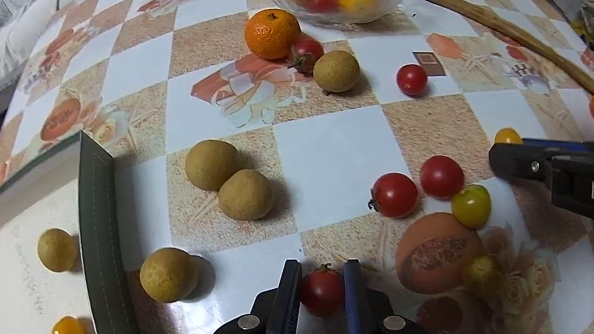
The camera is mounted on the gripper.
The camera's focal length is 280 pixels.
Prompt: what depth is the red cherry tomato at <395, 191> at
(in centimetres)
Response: 12.5

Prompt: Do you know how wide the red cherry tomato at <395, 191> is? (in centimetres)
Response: 2.2

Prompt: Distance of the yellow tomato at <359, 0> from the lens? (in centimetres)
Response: 15.3

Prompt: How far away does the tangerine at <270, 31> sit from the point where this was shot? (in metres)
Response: 0.151

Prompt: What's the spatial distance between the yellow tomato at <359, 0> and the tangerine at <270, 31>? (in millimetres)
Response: 63

